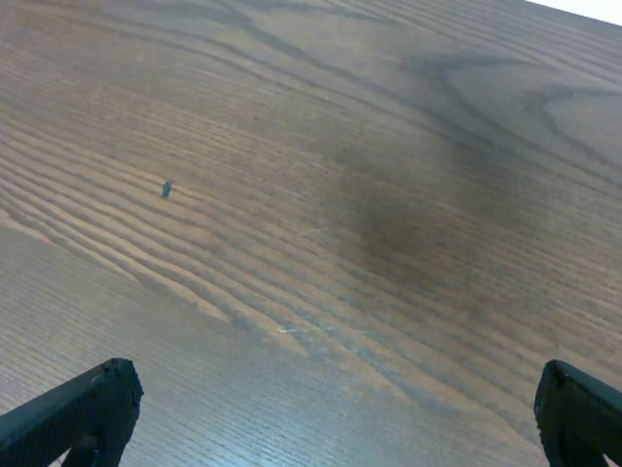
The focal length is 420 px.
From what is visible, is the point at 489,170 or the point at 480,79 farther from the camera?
the point at 480,79

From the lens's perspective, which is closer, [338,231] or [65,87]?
[338,231]

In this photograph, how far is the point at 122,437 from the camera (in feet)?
0.305

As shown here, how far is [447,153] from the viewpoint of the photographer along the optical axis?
32.5cm

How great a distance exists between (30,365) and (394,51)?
0.372m

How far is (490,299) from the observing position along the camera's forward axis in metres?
0.288

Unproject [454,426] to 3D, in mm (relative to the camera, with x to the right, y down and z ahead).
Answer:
(93, 124, 266)

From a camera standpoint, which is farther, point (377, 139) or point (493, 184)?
point (377, 139)

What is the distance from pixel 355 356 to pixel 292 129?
184mm

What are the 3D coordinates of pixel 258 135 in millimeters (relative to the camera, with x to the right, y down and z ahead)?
(-42, -80, 345)

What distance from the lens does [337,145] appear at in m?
0.335

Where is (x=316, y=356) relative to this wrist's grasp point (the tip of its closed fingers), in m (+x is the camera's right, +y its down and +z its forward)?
(0.001, 0.050, 0.193)

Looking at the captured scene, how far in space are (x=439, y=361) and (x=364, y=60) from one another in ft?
0.822

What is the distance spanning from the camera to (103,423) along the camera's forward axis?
86 mm

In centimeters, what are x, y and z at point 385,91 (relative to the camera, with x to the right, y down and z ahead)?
(6.2, -11.8, 34.7)

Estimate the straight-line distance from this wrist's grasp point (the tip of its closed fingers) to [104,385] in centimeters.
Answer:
4.6

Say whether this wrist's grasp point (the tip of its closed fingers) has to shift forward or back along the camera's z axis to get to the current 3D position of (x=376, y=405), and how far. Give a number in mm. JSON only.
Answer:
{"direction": "forward", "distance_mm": 179}

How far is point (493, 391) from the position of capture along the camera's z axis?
0.270m

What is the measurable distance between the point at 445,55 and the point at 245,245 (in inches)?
9.13

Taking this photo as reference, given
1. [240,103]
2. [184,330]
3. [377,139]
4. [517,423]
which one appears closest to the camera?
[517,423]

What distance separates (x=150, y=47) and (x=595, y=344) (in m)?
0.428

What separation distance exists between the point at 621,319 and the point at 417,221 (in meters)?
0.153

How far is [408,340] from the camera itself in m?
0.285

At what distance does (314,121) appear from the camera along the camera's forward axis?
34.4 cm

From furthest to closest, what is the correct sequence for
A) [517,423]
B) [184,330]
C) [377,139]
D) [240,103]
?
1. [240,103]
2. [377,139]
3. [184,330]
4. [517,423]

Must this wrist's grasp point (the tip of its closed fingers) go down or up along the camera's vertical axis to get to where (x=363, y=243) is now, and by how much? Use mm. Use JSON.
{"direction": "up", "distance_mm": 27}

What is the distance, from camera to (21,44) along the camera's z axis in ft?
1.302
